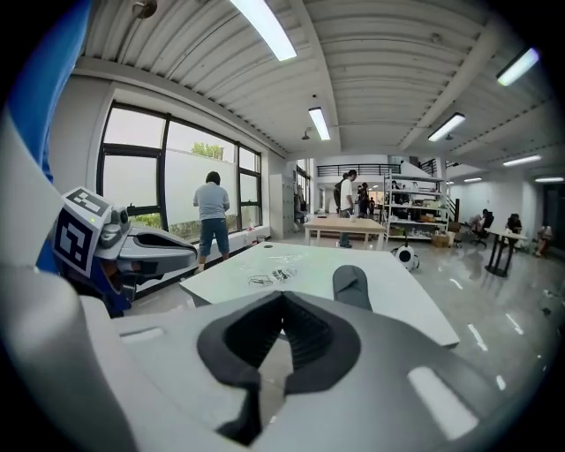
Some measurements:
- If I drew a straight line from the spot at 292,190 to the spot at 186,248, how long would it be?
a) 1.78 m
b) 2.69 m
c) 6.13 m
d) 4.06 m
- d) 4.06 m
- Checking: how far is the spot at 347,281 from my camera right now?
a) 0.17 m
b) 0.35 m
- b) 0.35 m
- What's the z-distance of the spot at 232,282 from the camera?
a) 0.41 m
b) 0.11 m
c) 0.21 m
d) 0.82 m
- a) 0.41 m
